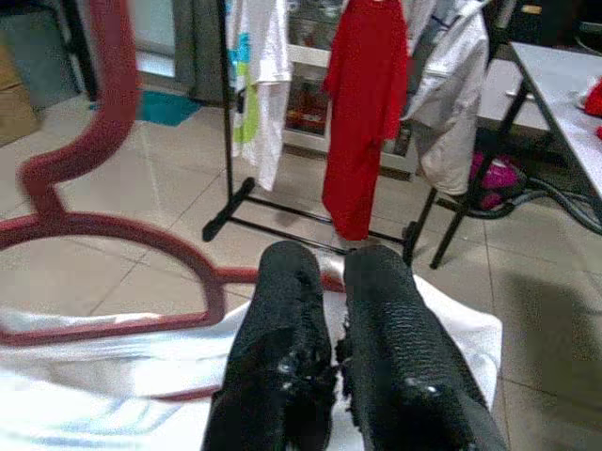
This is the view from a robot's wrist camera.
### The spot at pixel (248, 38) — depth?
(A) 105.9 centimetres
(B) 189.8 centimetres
A

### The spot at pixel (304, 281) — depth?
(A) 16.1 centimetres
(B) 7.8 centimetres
B

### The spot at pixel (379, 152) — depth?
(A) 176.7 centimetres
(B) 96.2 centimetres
B

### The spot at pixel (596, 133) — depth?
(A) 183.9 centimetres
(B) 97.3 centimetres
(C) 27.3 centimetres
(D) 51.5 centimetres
D

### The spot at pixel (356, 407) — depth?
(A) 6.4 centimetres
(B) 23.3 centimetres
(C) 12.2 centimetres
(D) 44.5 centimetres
A

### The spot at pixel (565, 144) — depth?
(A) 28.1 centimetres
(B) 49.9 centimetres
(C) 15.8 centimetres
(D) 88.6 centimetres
B

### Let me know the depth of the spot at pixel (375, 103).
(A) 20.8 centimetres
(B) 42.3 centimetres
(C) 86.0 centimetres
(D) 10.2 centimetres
C

